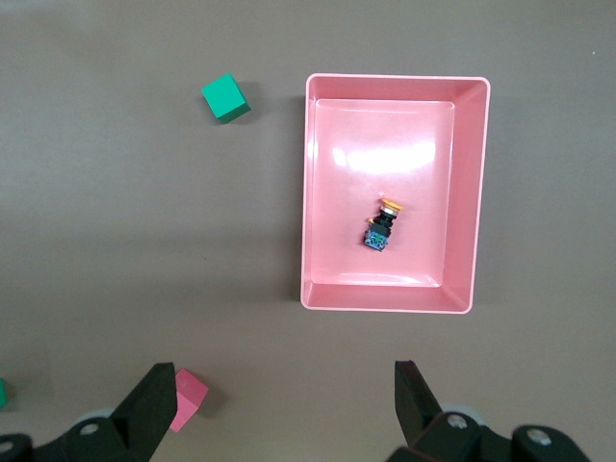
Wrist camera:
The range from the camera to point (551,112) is 56.9 cm.
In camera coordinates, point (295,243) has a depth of 61.4 cm.
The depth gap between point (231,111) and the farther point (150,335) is 9.6 cm.
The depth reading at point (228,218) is 61.2 cm.
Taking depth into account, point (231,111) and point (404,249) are 34.6 cm apart.
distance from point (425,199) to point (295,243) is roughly 22.2 cm
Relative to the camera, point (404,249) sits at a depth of 60.8 cm.
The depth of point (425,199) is 59.4 cm.
